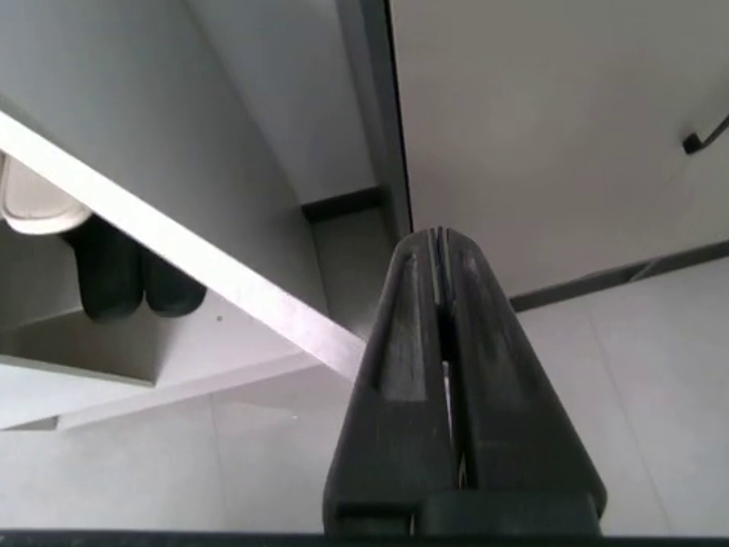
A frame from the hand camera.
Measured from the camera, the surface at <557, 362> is 97.4 cm away.
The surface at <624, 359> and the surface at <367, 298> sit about 53.4 cm from each other.
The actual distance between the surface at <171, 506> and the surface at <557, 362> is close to 79.8 cm.
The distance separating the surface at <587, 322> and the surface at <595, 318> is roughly 1.9 cm.
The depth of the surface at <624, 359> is 96.4 cm.
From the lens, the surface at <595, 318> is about 99.4 cm away.
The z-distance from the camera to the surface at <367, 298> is 107.2 cm.
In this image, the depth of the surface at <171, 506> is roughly 99.5 cm.
